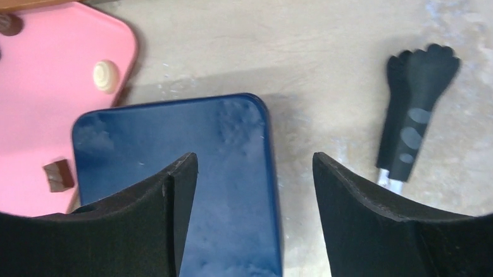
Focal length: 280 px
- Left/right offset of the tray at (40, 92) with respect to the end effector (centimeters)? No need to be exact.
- I'd say 26 cm left.
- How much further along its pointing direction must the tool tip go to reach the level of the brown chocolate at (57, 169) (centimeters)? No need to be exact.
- About 8 cm along the axis.
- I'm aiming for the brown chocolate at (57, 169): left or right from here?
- Looks like left.
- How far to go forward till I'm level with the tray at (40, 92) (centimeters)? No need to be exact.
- 16 cm forward.
